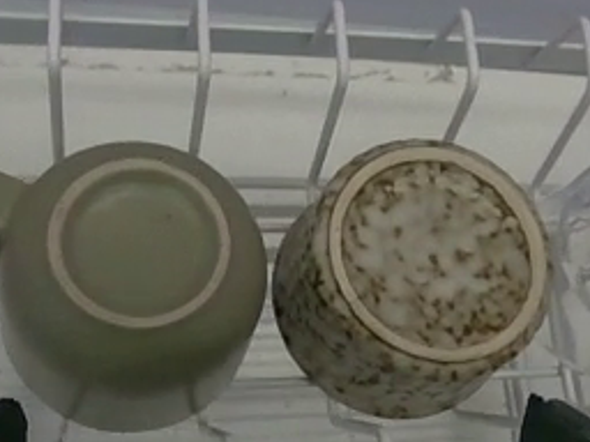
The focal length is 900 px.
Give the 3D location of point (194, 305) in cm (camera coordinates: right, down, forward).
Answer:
(-2.2, 1.9, 20.2)

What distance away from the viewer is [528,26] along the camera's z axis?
0.609m

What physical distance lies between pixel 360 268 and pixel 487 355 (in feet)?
0.125

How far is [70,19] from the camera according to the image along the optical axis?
10.09 inches

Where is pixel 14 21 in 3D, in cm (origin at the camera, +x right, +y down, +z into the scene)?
(-7.7, -5.5, 25.7)

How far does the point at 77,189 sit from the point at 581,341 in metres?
0.159

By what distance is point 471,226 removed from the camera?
23.2 centimetres

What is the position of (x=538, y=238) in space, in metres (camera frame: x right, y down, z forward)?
(0.063, 0.005, 0.233)

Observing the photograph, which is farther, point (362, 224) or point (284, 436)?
point (284, 436)

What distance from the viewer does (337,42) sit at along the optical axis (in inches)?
10.09

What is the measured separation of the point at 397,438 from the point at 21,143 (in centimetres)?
26.1

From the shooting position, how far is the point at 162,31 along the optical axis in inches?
10.42

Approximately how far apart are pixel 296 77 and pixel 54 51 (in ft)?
1.080

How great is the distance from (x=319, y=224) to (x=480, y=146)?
357 millimetres

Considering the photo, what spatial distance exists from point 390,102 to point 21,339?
15.47 inches

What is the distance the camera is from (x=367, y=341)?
0.710 feet

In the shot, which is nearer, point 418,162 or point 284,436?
point 418,162

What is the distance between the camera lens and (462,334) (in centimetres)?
22.1

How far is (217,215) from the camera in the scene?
0.208 metres

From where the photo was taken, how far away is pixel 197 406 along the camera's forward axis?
218mm
